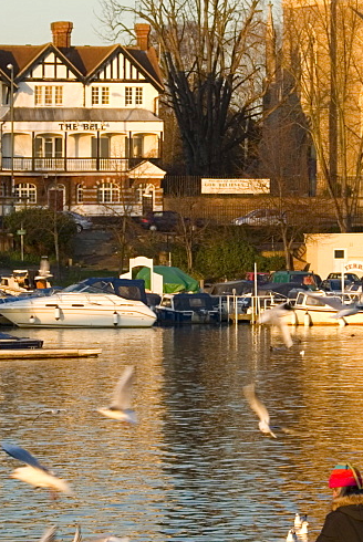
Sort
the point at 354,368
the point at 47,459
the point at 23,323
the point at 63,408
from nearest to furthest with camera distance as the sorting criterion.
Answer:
the point at 47,459
the point at 63,408
the point at 354,368
the point at 23,323

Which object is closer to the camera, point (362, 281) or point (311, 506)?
point (311, 506)

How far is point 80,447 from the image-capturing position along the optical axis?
104ft

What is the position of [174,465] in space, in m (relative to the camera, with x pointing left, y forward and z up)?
(0.13, 28.96, -3.65)

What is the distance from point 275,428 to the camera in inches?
1337

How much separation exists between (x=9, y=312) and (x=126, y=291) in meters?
6.18

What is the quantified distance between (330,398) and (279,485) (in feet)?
44.9

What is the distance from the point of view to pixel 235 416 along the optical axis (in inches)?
1447

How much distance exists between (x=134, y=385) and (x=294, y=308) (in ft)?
75.0

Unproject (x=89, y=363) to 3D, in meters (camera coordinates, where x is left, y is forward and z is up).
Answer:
(2.97, 49.64, -2.98)

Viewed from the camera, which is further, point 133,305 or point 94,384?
point 133,305

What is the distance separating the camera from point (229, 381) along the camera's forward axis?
44.7 metres

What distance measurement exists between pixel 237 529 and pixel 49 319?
1732 inches

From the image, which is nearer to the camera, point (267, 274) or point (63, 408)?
point (63, 408)

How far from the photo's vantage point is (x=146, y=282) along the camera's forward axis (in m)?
74.3

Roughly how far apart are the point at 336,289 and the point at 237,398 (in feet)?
109

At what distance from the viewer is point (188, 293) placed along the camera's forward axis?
71.1 metres

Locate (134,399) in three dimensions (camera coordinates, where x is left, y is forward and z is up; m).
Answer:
(1.20, 39.45, -3.30)

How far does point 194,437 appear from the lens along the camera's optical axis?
3293cm

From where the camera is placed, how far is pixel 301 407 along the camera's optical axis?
3818cm

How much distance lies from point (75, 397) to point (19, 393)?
1.84 meters

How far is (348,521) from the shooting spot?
11934 mm

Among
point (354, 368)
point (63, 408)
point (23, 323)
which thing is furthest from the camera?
point (23, 323)
